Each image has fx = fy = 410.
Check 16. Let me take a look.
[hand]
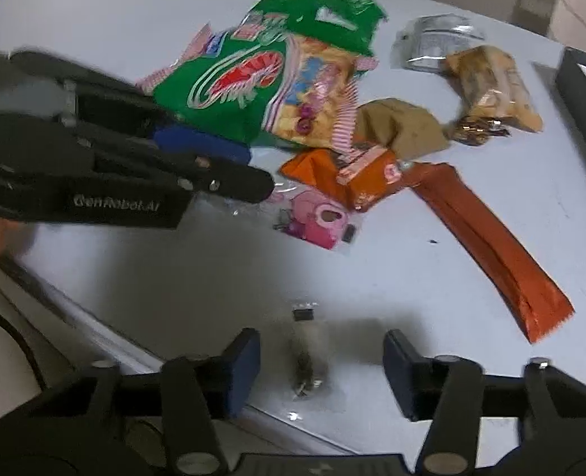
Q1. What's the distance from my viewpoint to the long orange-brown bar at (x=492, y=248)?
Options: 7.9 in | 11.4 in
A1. 7.9 in

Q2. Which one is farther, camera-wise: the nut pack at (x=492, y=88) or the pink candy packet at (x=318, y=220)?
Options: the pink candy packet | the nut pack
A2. the nut pack

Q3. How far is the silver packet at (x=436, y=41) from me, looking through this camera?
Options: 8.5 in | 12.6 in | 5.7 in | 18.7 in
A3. 12.6 in

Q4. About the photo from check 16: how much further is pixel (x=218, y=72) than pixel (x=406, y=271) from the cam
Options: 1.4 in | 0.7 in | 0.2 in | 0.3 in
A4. 1.4 in

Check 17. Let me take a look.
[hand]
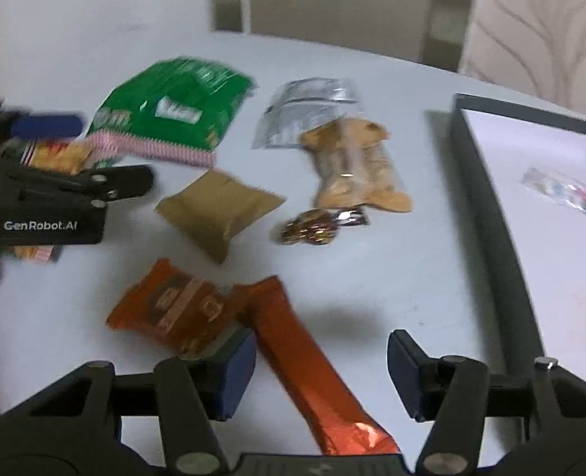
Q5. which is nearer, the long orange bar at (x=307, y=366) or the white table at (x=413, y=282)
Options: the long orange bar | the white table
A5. the long orange bar

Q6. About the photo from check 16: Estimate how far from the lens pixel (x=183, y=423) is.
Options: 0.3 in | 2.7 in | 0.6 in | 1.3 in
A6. 2.7 in

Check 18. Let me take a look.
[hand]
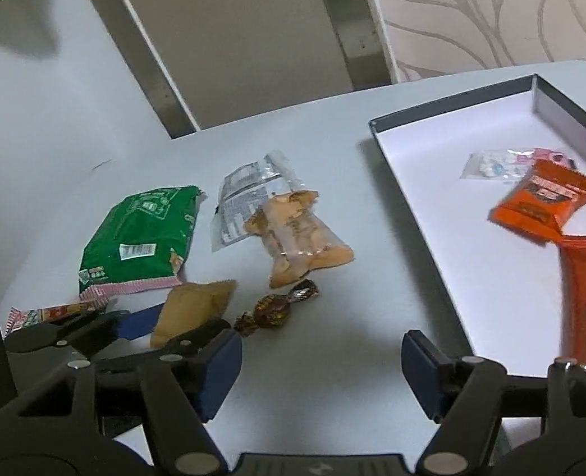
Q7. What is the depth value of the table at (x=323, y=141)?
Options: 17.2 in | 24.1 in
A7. 17.2 in

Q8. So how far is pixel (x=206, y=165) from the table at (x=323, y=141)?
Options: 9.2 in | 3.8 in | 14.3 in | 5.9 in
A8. 5.9 in

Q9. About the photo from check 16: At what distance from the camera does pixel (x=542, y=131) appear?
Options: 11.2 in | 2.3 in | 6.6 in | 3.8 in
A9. 11.2 in

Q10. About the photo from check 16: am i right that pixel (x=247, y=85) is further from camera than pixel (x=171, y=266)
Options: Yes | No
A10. Yes

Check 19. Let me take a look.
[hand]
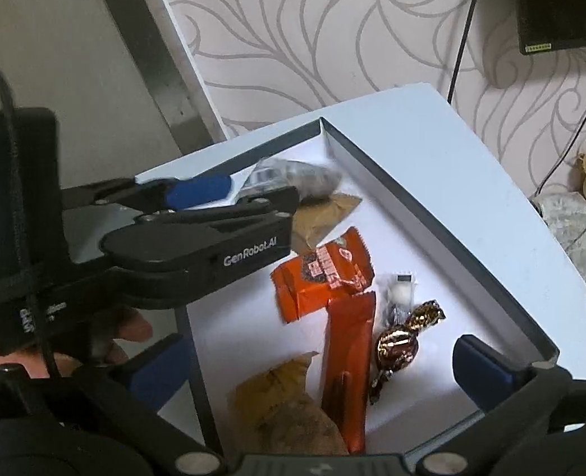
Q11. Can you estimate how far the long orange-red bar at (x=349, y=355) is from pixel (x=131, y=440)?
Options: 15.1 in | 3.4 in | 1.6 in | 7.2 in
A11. 7.2 in

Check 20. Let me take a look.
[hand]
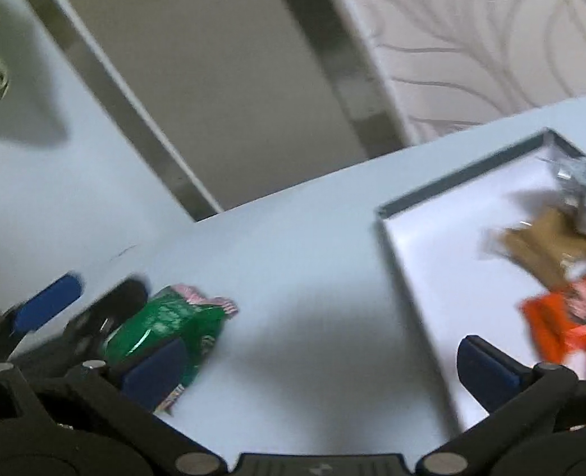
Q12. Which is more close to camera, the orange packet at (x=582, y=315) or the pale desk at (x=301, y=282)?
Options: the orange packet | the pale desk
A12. the orange packet

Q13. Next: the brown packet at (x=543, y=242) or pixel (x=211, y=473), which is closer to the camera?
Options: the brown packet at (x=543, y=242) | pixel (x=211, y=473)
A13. pixel (x=211, y=473)

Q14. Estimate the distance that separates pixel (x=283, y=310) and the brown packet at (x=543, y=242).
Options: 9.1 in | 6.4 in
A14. 9.1 in

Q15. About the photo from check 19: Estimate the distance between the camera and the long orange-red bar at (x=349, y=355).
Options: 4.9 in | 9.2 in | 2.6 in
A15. 9.2 in

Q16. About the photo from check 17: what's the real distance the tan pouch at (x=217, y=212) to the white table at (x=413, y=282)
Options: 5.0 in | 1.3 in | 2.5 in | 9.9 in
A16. 5.0 in

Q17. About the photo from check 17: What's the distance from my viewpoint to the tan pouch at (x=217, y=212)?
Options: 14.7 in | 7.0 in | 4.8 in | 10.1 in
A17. 10.1 in

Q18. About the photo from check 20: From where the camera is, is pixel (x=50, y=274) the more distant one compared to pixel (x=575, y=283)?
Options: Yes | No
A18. Yes

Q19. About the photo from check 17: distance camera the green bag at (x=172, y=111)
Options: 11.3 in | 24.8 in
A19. 11.3 in

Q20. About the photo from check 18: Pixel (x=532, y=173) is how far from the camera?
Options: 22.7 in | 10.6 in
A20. 10.6 in

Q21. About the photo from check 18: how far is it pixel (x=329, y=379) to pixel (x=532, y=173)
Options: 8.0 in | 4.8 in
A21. 8.0 in

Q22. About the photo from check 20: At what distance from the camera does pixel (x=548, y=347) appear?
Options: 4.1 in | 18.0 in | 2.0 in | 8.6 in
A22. 8.6 in

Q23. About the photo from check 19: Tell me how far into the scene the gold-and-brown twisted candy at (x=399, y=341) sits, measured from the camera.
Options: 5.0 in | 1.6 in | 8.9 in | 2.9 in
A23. 8.9 in

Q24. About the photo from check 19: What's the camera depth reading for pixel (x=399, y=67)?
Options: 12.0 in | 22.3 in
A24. 22.3 in

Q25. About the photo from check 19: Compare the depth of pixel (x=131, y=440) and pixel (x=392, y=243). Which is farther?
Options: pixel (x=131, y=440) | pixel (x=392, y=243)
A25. pixel (x=392, y=243)

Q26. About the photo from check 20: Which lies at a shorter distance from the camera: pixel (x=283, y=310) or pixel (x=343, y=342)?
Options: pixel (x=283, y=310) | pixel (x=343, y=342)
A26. pixel (x=343, y=342)

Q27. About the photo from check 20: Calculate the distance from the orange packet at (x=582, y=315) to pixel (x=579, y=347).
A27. 0.8 in

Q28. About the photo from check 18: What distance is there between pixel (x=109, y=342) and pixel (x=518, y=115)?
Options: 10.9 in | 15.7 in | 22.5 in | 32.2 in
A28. 15.7 in

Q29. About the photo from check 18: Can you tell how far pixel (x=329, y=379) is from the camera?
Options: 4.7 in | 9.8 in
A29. 9.8 in

